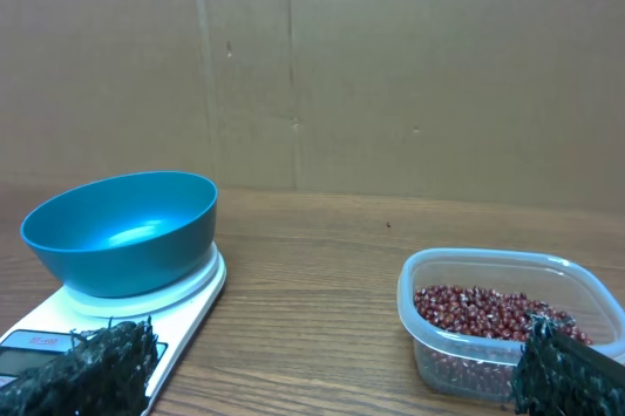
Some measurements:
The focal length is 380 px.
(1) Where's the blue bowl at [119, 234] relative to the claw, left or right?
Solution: Left
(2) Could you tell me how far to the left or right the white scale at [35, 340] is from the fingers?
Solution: 25.5 cm to the left
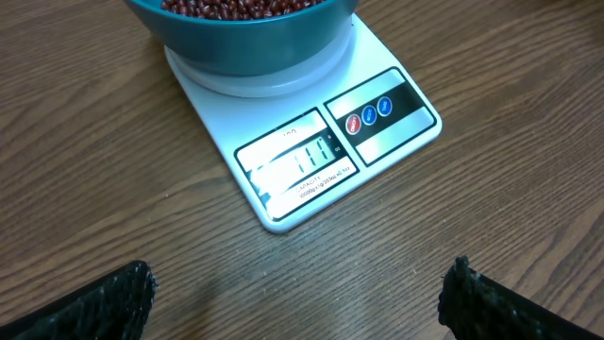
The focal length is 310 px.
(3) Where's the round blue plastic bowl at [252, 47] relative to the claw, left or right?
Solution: Left
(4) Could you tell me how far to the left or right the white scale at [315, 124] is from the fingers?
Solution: 0.9 cm to the right
